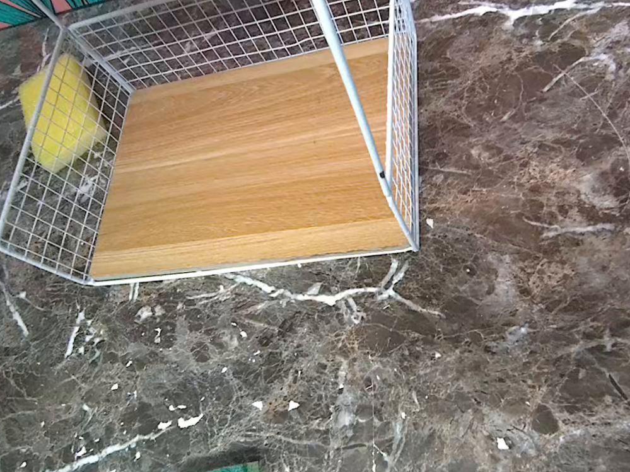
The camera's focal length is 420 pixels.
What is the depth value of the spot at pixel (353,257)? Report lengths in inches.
13 inches.
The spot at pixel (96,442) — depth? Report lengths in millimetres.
369 millimetres.
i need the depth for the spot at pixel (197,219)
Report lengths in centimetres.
40 centimetres.
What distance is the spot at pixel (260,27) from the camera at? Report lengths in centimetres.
48 centimetres.
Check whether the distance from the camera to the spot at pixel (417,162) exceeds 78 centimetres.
Nope.
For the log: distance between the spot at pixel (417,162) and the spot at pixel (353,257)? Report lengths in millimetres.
91 millimetres.
